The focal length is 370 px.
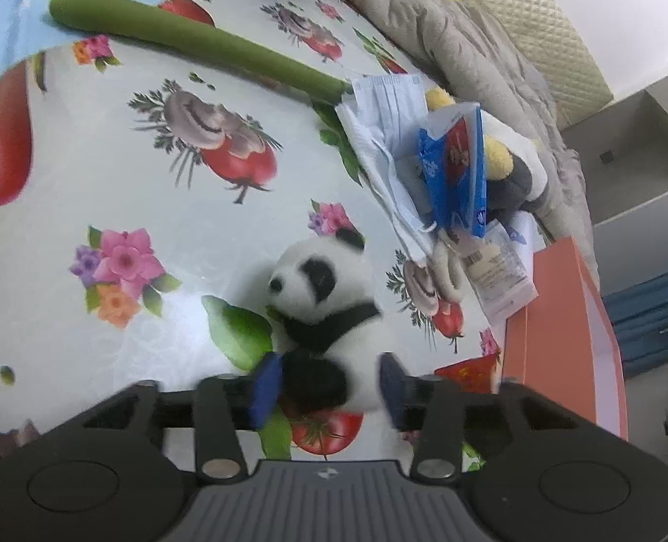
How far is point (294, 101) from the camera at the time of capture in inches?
13.00

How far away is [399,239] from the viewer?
359 millimetres

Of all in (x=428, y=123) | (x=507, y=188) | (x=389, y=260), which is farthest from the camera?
(x=507, y=188)

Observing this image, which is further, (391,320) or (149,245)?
(391,320)

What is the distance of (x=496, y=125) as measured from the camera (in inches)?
17.78

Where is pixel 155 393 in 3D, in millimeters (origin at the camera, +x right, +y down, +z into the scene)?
(-47, 32, 85)

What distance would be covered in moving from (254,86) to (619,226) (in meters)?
2.248

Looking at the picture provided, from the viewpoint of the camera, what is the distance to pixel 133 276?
17.5 cm

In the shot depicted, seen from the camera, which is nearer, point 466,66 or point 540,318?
point 540,318

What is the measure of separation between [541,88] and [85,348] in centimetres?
138.3

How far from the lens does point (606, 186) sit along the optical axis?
1789 millimetres

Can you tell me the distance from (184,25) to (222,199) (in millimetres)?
164

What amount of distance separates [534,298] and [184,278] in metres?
0.429

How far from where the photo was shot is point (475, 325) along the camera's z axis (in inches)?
15.97

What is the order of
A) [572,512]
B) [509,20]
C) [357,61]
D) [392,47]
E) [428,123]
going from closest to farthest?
[572,512] → [428,123] → [357,61] → [392,47] → [509,20]

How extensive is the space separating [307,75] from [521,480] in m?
0.356

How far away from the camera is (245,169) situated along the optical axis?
258 millimetres

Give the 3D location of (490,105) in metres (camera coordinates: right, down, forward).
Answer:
(0.319, -0.339, 0.643)

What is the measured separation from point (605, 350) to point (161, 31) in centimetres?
85.6

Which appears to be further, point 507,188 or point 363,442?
point 507,188

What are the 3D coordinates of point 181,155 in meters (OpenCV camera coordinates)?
(-0.103, -0.079, 0.223)

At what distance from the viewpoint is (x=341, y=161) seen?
0.343 metres

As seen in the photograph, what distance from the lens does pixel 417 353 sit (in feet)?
1.024
